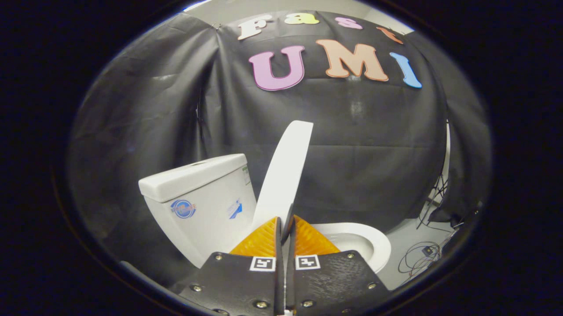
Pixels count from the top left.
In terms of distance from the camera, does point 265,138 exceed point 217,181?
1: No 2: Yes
2: Yes
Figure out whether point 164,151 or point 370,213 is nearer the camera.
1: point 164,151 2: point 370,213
1: point 164,151
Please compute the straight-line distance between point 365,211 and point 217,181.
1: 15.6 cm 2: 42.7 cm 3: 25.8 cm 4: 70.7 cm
4: 70.7 cm
